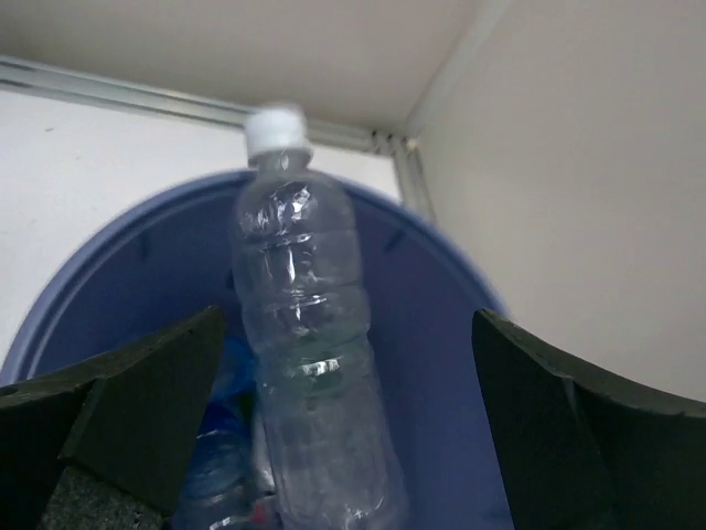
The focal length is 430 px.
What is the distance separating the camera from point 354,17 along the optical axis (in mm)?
571

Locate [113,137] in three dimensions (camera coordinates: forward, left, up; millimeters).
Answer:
(521, 304, 151)

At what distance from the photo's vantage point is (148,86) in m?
0.591

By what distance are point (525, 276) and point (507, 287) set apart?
3.2cm

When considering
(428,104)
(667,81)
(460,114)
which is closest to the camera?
(667,81)

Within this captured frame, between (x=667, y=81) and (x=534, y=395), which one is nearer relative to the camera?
(x=534, y=395)

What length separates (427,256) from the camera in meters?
0.267

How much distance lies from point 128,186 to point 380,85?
1.303 feet

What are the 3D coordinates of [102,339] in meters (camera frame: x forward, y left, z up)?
(0.211, 0.128, -0.038)

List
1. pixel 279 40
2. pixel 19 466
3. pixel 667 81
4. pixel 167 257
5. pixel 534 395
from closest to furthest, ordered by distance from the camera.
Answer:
pixel 19 466
pixel 534 395
pixel 167 257
pixel 667 81
pixel 279 40

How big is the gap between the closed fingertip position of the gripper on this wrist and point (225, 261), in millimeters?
144

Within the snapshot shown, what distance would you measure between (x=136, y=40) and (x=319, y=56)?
0.238 meters

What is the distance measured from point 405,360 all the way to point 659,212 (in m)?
0.256

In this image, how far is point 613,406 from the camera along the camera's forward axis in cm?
6.6

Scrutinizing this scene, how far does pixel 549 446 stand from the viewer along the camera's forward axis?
8.6 centimetres

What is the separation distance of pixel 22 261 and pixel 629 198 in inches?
22.78

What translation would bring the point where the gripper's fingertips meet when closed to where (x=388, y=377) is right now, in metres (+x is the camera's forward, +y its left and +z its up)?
(0.176, -0.025, -0.067)

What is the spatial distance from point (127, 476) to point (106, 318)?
0.142 meters

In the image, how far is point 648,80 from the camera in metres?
0.383

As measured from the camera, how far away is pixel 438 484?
10.43 inches

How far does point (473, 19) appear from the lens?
23.63 inches

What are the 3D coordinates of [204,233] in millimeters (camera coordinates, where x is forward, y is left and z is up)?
(240, 88, 16)

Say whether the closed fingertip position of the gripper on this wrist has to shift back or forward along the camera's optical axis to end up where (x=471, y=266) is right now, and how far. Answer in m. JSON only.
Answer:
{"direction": "forward", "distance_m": 0.115}

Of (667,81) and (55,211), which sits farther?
(55,211)

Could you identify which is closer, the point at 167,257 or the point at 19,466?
the point at 19,466

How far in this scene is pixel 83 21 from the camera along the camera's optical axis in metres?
0.523

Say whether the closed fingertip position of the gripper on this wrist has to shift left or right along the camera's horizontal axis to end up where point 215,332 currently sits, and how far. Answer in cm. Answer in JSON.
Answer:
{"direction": "left", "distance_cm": 4.3}
